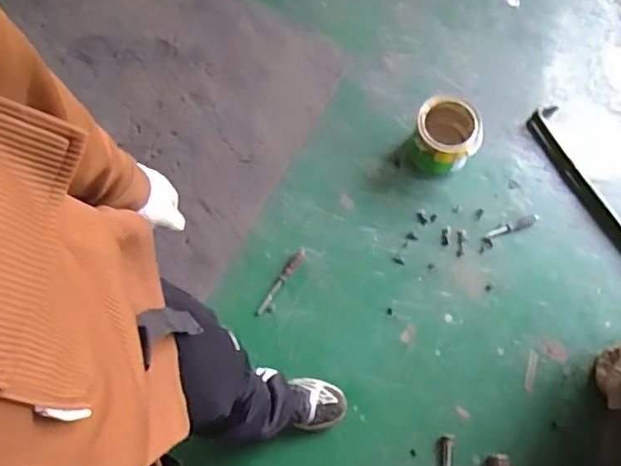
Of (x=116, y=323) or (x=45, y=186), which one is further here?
(x=116, y=323)

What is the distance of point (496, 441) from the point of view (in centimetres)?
137.7

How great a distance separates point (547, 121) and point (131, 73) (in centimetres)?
115.6

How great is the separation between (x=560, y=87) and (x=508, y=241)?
518 millimetres

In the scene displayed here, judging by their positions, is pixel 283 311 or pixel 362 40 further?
pixel 362 40

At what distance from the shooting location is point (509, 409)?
1.405 m

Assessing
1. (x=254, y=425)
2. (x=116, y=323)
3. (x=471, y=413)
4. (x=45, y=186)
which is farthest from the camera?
(x=471, y=413)

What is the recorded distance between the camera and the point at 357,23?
172.6cm

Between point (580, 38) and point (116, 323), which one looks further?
point (580, 38)

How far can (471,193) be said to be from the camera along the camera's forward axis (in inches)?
62.64

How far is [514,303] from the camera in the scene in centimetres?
148.4

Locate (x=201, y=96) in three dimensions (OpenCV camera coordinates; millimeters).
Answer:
(-300, -376, 1666)

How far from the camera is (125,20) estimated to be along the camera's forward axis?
1.742 m

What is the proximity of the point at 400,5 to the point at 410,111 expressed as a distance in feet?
1.140

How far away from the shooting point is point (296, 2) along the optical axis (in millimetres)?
1758

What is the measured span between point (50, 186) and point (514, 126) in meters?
1.575

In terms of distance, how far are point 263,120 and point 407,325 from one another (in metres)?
0.667

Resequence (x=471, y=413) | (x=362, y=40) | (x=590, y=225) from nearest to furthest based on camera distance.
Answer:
(x=471, y=413) < (x=590, y=225) < (x=362, y=40)

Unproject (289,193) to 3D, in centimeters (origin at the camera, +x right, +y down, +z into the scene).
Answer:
(-5.4, -10.3, 158.5)

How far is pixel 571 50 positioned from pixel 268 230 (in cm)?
101.9

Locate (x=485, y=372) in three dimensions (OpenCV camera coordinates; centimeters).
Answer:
(41.8, 33.0, 143.9)

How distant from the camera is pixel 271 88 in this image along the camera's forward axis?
5.498 ft

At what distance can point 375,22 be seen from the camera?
172.5cm
